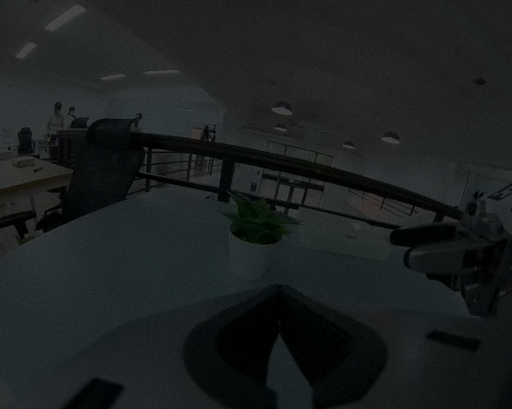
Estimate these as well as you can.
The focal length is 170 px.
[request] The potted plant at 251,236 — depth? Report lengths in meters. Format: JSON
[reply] {"result_m": 0.32}
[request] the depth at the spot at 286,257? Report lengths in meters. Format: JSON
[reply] {"result_m": 0.43}
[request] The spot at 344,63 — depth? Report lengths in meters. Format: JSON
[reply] {"result_m": 2.74}
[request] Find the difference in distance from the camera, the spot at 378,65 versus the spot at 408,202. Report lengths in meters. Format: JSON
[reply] {"result_m": 1.58}
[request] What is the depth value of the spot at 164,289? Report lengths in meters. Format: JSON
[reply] {"result_m": 0.26}
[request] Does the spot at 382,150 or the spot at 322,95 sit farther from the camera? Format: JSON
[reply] {"result": "spot at 382,150"}
